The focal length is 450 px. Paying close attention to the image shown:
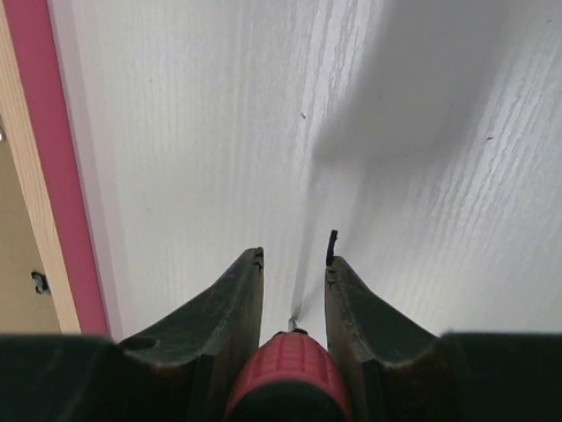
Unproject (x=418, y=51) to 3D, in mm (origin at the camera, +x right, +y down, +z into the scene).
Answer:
(43, -49, 137)

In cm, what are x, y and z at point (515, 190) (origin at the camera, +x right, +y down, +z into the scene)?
(8.0, -0.7, 15.0)

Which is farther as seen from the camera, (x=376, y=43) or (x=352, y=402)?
(x=376, y=43)

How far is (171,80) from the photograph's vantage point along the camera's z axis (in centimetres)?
17.2

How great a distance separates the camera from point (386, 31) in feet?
0.450

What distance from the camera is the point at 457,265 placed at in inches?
6.85

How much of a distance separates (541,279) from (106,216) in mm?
196

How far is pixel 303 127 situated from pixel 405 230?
0.184 feet

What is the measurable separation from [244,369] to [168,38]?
0.123 m

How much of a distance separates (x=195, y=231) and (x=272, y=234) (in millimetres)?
39

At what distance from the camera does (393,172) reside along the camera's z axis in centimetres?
16.2

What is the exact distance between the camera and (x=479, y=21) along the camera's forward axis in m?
0.128

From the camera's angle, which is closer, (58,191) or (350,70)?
(350,70)

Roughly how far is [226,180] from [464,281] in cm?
10.5

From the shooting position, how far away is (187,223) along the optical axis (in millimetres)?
211

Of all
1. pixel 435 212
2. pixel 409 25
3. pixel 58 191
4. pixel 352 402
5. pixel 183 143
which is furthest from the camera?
pixel 58 191

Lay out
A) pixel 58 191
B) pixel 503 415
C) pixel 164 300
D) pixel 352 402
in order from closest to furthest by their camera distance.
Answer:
pixel 503 415, pixel 352 402, pixel 58 191, pixel 164 300

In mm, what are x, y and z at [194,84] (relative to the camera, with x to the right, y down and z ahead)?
(-33, -47, 170)

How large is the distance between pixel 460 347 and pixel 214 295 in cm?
7.6

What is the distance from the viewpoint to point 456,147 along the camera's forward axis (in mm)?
150

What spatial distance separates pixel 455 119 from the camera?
0.475 feet

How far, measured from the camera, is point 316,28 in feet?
0.473

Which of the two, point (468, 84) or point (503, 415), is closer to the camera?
point (503, 415)
